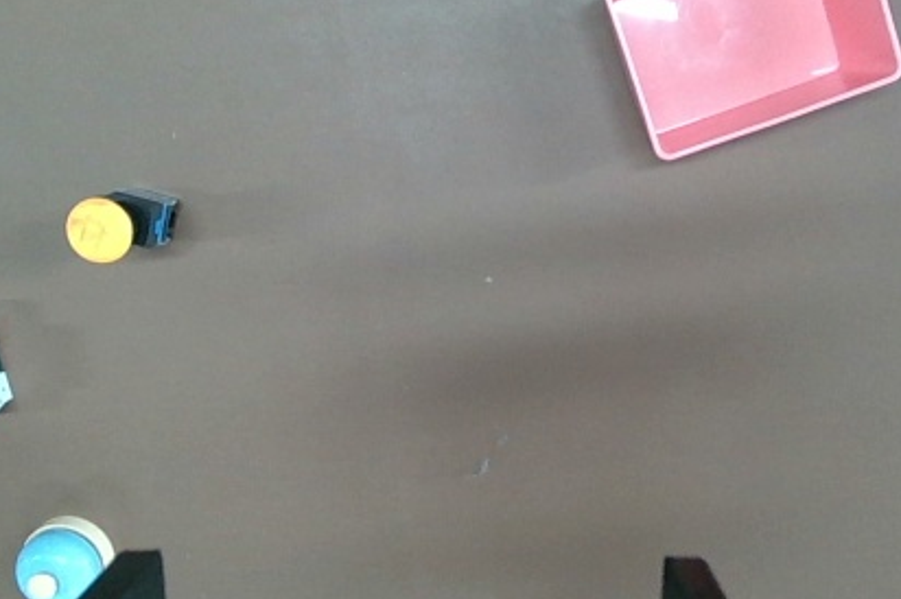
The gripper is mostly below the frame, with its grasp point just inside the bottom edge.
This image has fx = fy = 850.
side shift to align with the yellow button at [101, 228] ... Left by 207 mm.
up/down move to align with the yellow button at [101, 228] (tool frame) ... Up by 45 mm.
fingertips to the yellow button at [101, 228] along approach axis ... 340 mm.
